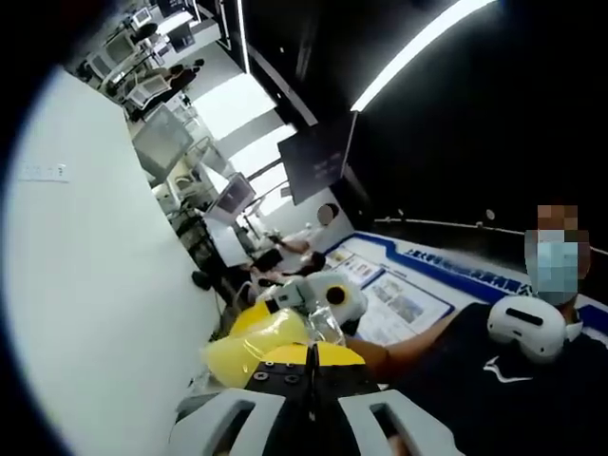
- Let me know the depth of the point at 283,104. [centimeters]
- about 376 centimeters
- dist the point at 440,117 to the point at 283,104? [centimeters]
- about 367 centimeters
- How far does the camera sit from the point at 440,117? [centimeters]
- about 143 centimeters
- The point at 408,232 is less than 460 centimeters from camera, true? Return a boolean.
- true
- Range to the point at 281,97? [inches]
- about 139 inches
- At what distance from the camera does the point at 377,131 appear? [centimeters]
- about 243 centimeters
